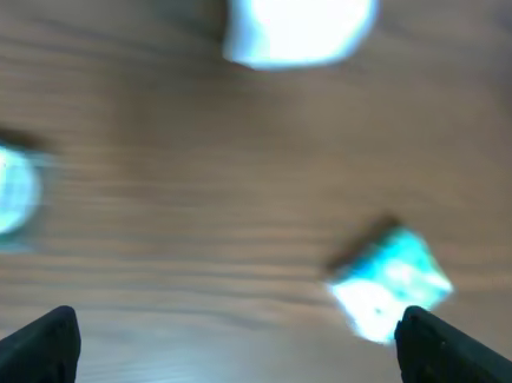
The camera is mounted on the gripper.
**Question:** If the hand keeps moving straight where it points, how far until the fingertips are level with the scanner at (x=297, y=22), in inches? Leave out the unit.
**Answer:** 7.8

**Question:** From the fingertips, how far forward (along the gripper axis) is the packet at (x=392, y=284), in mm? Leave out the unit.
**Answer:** 163

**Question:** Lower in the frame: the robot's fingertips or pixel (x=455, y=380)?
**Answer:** pixel (x=455, y=380)

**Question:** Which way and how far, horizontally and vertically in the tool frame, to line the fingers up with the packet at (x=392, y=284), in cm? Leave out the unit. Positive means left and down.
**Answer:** [-12.1, 12.0]

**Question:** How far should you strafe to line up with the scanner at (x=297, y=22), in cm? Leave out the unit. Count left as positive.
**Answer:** -4.1

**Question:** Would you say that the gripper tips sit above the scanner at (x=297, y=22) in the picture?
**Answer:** no

